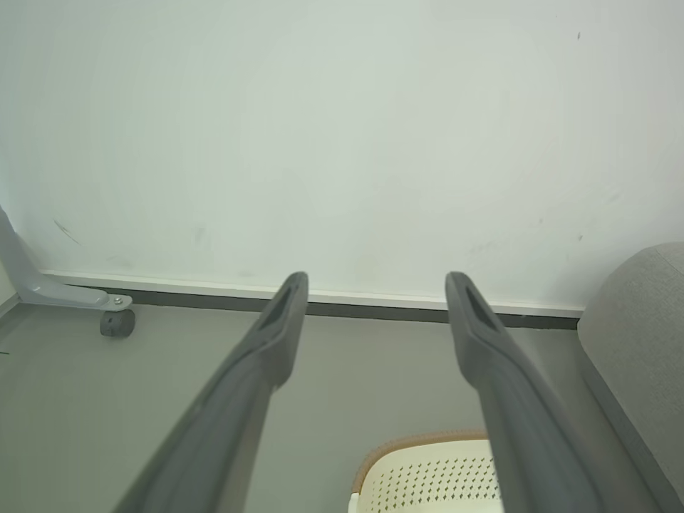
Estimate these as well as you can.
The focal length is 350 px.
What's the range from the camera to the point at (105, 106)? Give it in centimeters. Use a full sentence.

From where the picture was taken, the point at (105, 106) is about 57.5 centimeters away.

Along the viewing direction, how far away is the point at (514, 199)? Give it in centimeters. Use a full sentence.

The distance from the camera to the point at (514, 199) is 62.7 centimeters.

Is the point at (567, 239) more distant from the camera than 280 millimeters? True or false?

true

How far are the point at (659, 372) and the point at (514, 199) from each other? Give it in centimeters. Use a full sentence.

The segment joining the point at (659, 372) and the point at (514, 199) has a length of 36.3 centimeters.

